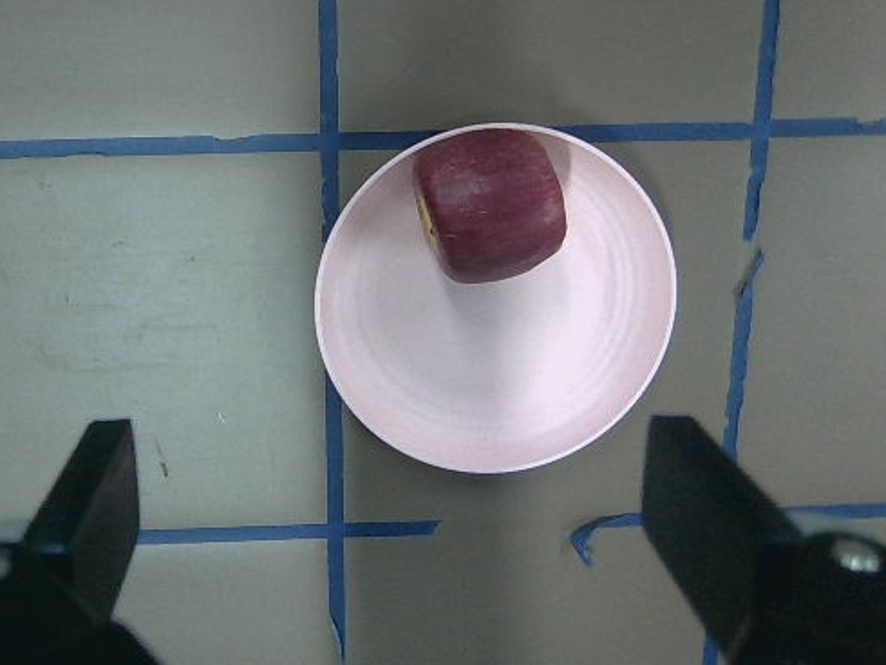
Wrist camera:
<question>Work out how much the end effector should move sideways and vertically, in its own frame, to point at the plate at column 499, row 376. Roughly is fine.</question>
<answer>0.08 meters right and 0.11 meters down</answer>
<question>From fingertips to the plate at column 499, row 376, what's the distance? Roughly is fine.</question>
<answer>Roughly 0.35 meters</answer>
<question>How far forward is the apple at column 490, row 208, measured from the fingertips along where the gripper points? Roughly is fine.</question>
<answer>Roughly 0.24 meters</answer>
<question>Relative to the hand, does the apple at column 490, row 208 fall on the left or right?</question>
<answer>Right</answer>
